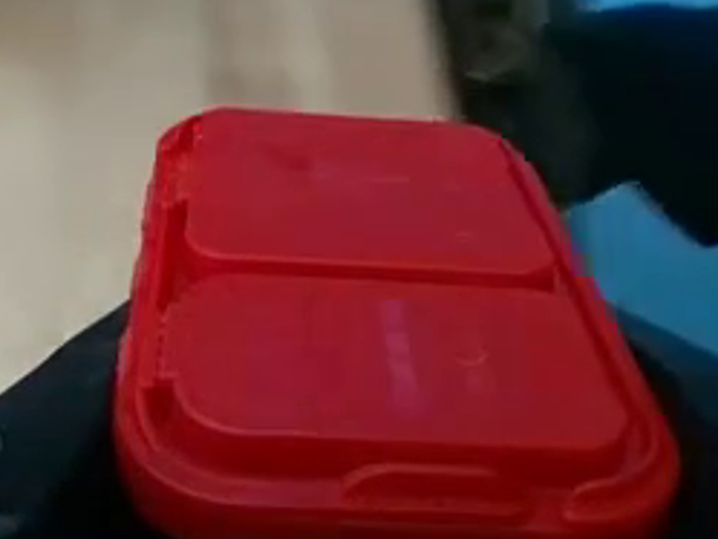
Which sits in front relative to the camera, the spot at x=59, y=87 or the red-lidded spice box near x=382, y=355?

Pretty sure it's the red-lidded spice box near x=382, y=355.

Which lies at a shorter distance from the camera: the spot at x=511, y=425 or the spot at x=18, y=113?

Going with the spot at x=511, y=425.

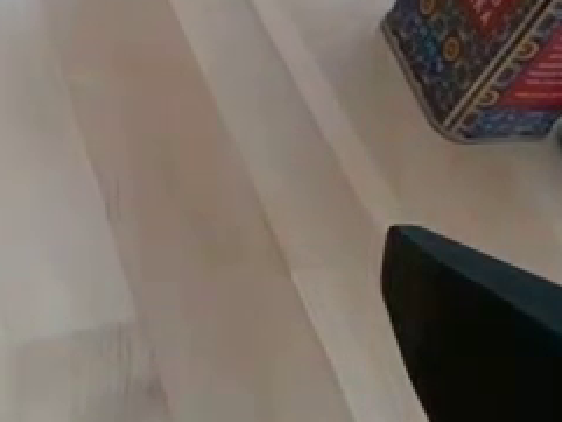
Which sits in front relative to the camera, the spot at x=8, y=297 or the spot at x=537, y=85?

Pretty sure it's the spot at x=8, y=297.

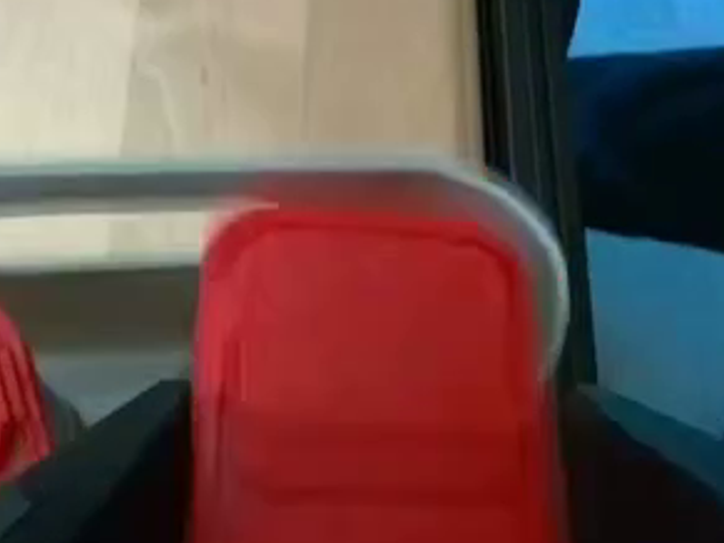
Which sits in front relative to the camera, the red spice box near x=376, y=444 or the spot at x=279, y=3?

Pretty sure it's the red spice box near x=376, y=444.

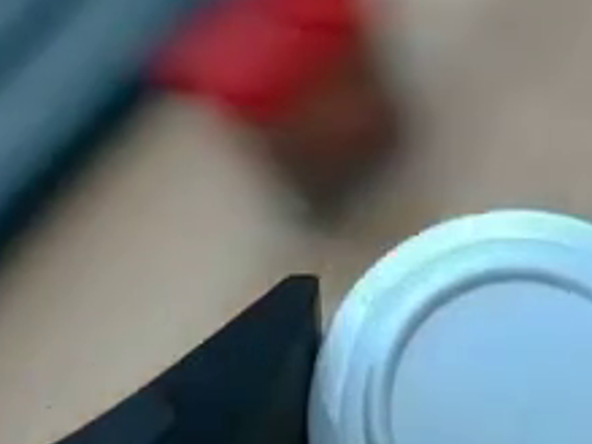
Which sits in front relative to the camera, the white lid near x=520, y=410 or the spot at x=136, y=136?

Pretty sure it's the white lid near x=520, y=410.

